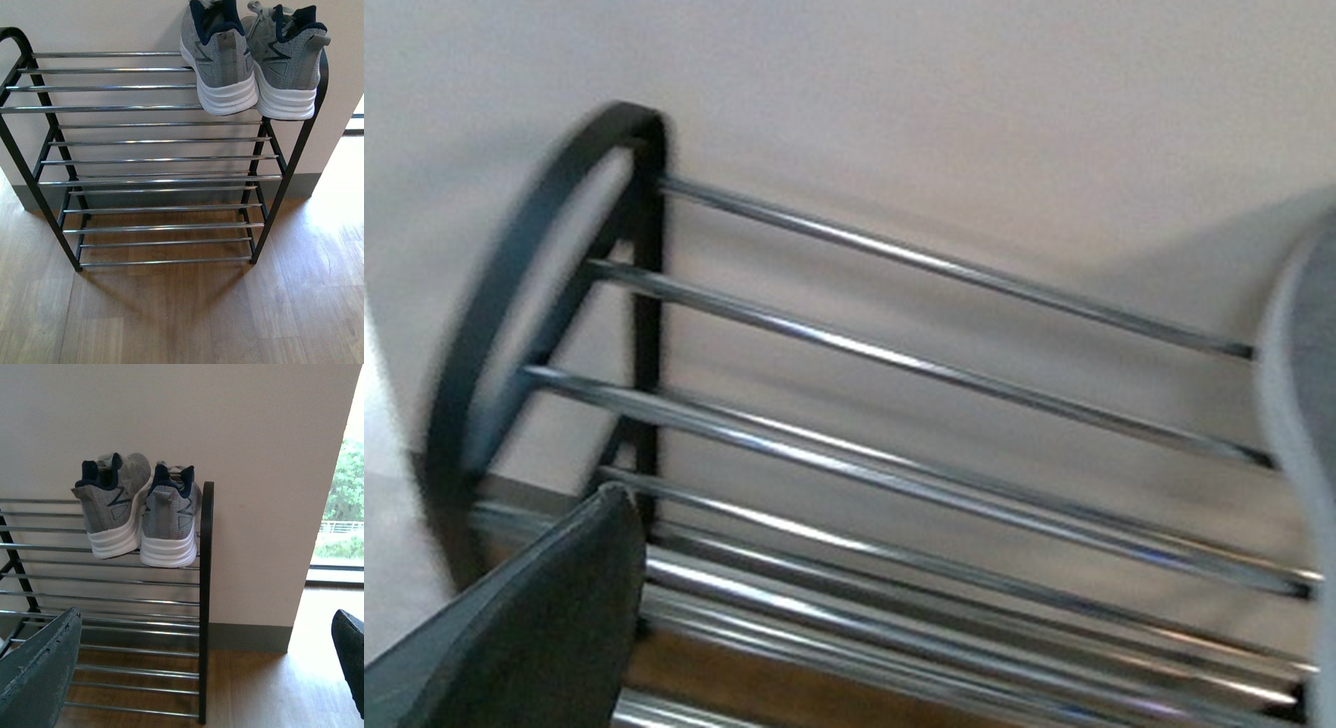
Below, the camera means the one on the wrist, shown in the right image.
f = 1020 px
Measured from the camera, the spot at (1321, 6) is 34.4 cm away.
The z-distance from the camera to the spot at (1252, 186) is 40.7 cm.
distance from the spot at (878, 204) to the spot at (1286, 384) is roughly 19.1 cm
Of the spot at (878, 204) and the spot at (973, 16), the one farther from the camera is the spot at (878, 204).
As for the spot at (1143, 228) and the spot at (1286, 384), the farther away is the spot at (1143, 228).
